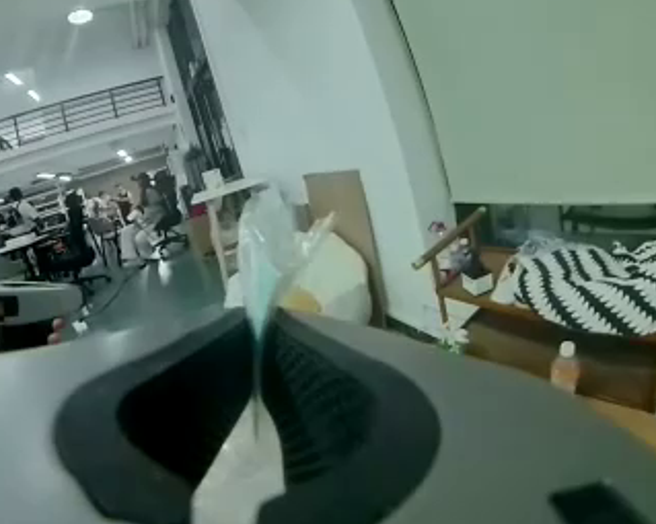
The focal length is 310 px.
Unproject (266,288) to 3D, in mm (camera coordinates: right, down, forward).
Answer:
(-19, 9, 97)

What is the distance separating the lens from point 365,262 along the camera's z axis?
189.0cm

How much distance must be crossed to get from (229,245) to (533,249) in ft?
6.883

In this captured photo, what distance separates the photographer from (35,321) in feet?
0.742

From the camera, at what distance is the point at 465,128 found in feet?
4.004

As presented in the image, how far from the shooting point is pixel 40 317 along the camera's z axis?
22.3 cm

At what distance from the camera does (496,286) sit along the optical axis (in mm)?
963

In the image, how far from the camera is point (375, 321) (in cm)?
200.3

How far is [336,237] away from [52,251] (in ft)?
10.835

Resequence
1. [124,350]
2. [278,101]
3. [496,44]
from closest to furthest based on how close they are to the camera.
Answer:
[124,350], [496,44], [278,101]

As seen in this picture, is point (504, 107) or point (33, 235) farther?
point (33, 235)

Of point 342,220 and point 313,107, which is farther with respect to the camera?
point 342,220

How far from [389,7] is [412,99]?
45.8 cm

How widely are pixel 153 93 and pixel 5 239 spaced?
117.15 inches

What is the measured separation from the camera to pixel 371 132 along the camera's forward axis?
140.0cm

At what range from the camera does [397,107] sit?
1.250 meters

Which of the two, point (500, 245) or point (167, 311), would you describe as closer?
point (500, 245)

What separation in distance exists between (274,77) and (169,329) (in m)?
2.223

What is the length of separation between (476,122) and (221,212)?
188.1 centimetres

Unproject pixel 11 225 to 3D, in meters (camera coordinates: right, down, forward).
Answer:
(-3.882, -0.140, 2.712)

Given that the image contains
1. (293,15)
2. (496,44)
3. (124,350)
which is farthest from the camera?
(293,15)

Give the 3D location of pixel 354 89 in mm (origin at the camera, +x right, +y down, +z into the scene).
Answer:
(155, -801, 1334)

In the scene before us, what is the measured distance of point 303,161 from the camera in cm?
209.4
